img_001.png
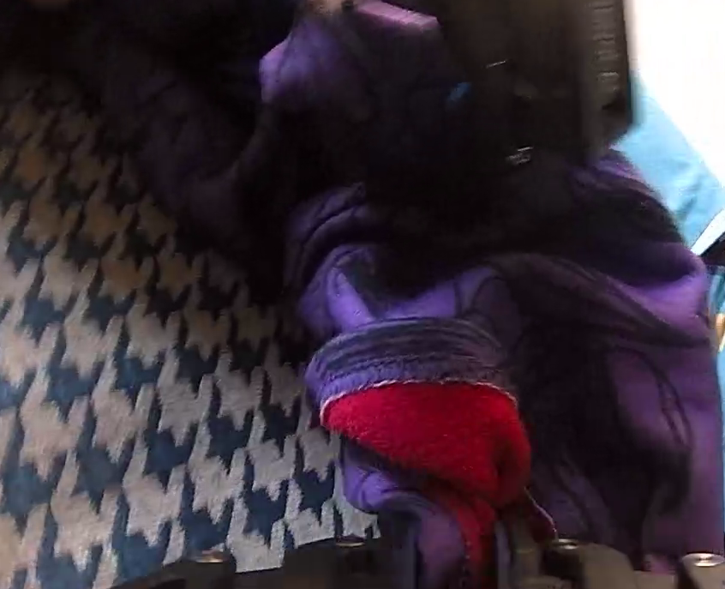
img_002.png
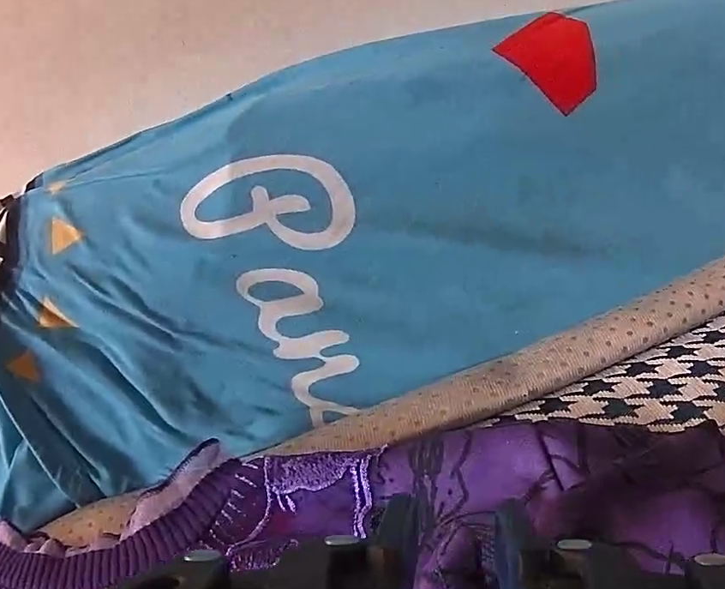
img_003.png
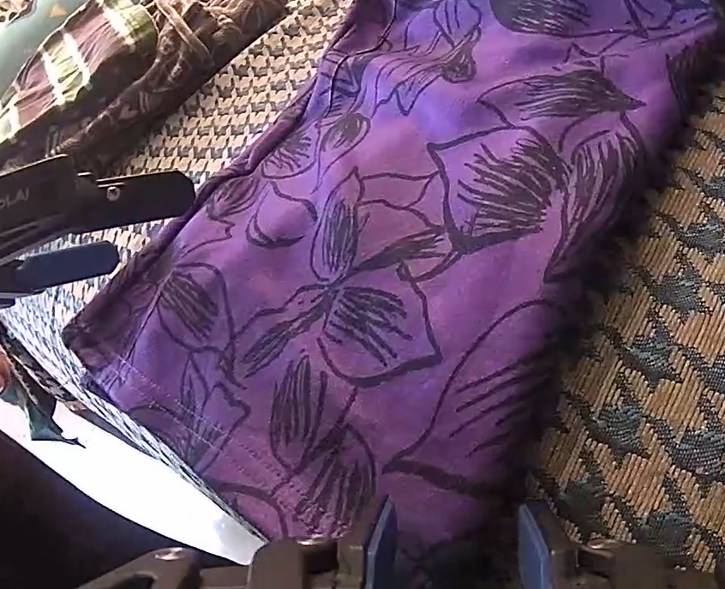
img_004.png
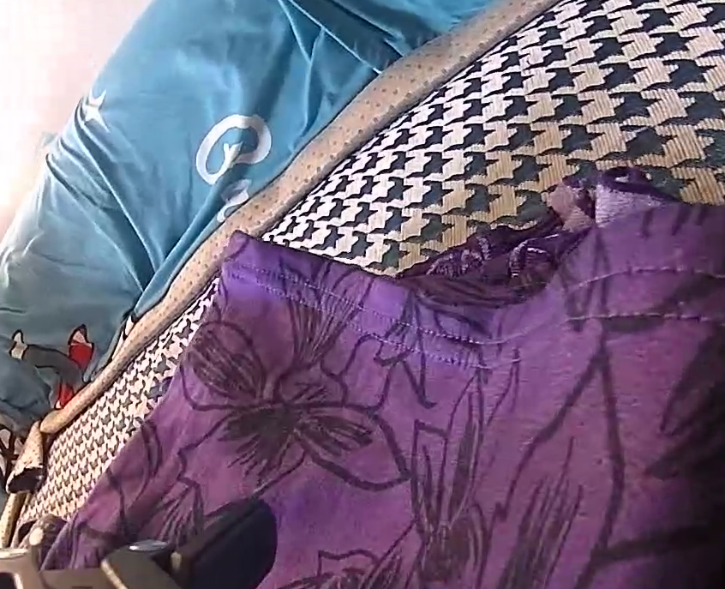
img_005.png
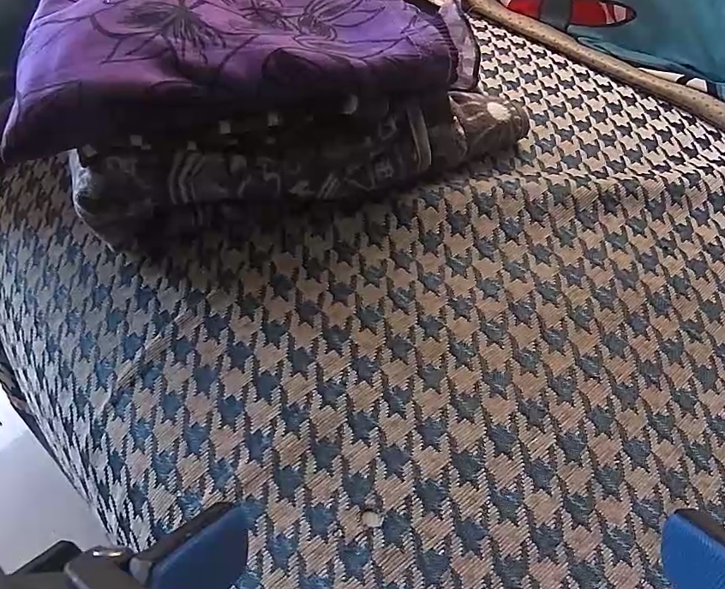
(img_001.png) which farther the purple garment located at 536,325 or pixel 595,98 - the purple garment located at 536,325
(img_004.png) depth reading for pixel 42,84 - 54.3 centimetres
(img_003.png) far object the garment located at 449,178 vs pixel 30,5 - pixel 30,5
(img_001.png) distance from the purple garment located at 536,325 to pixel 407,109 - 6.5 centimetres
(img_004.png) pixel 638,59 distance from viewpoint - 22.5 centimetres
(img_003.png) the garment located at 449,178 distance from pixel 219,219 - 12.3 centimetres
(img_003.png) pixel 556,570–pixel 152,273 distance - 26.5 centimetres
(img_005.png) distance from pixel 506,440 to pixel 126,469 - 18.9 centimetres
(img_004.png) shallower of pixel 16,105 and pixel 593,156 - pixel 593,156
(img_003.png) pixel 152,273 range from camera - 30.9 centimetres
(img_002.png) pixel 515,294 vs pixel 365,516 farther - pixel 515,294
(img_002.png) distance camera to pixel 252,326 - 32.3 centimetres
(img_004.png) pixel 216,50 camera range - 40.6 centimetres
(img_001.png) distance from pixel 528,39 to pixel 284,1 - 11.5 centimetres
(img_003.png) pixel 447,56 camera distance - 29.9 centimetres
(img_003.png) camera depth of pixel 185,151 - 44.4 centimetres
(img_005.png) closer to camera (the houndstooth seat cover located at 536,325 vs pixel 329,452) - pixel 329,452
